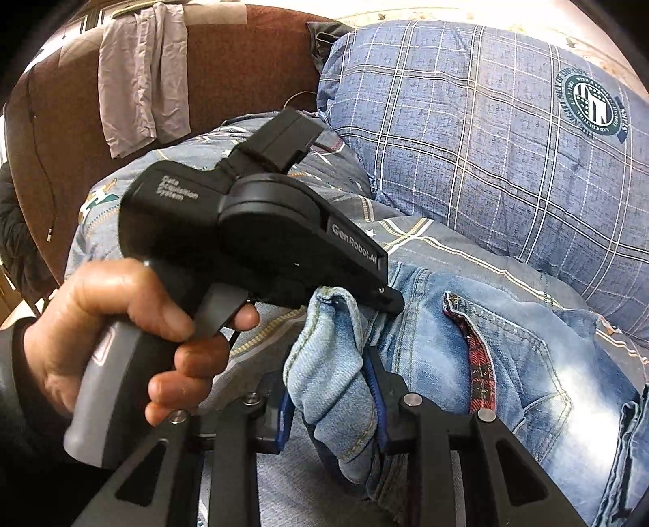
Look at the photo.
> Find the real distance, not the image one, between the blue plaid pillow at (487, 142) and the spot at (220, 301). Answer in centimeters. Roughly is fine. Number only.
42
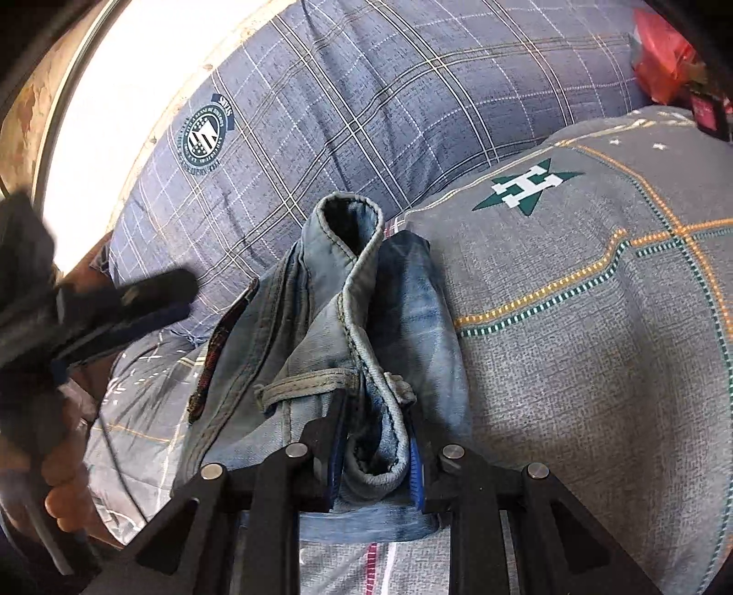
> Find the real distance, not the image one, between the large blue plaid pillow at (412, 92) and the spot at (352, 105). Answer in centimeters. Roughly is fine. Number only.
9
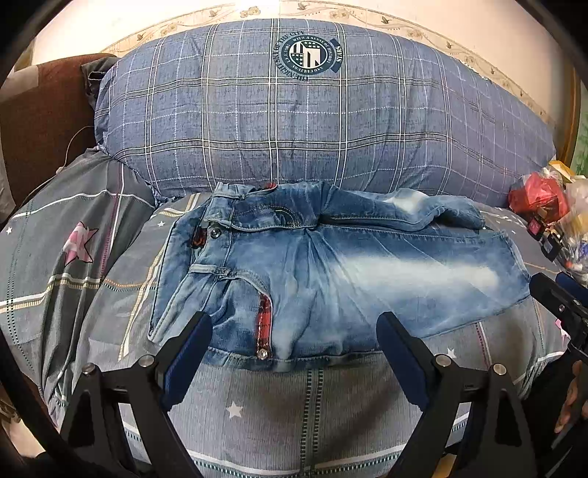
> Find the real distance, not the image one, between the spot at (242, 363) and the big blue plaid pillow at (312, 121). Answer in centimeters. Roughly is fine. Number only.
45
